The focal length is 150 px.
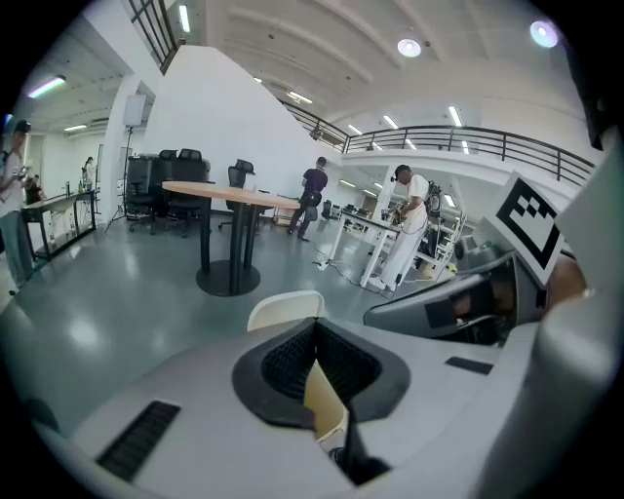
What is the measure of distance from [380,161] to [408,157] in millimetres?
807

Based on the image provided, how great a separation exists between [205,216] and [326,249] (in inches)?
75.41

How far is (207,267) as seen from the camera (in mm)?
1113

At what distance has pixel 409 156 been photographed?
9.382 feet

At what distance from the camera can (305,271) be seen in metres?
1.66

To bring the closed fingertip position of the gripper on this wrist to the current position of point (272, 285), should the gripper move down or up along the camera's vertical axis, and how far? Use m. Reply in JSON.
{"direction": "down", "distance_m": 0.277}

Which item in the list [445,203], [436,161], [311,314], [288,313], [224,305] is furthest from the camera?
[445,203]

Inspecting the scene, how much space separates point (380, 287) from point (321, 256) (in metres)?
0.94

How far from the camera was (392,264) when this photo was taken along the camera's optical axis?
5.132 ft

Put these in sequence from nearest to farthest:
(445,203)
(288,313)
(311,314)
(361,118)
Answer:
(288,313), (311,314), (445,203), (361,118)

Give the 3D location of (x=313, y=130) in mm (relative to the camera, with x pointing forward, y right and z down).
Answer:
(4296, 45, -4105)

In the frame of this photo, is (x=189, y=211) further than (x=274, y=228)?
No

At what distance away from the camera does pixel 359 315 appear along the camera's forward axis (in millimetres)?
1195

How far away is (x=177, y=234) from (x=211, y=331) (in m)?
1.59

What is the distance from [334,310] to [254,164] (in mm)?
2962

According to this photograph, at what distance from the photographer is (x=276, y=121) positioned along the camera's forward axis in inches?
96.27

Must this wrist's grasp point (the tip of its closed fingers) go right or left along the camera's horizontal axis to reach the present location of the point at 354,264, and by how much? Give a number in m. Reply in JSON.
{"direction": "right", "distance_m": 0.659}

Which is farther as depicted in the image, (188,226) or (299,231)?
(299,231)

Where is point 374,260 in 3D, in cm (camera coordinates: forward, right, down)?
(154.5, 69.0, 13.7)

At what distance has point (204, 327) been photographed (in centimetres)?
68.7

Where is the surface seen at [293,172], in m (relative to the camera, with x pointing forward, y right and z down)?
(3.154, -0.419, -1.761)

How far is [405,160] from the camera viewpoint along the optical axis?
9.820 ft

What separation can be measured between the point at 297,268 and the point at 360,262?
4.047 feet

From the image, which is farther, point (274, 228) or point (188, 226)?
point (274, 228)

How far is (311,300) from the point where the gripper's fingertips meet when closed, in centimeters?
23.1

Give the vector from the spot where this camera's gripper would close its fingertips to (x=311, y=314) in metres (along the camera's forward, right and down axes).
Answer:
(0.251, -0.010, 0.117)

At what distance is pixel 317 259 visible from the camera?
2.05 meters
